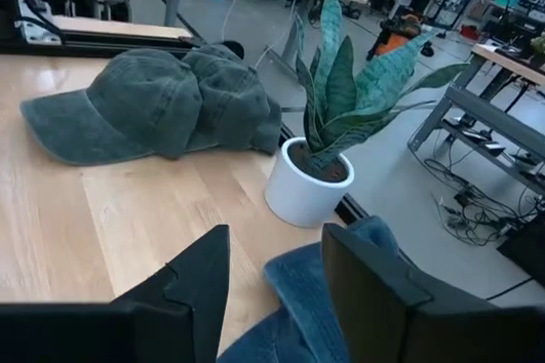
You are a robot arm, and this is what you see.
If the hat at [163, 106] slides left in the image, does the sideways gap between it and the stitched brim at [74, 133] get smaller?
Yes.
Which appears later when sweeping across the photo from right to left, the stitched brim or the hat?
The stitched brim.
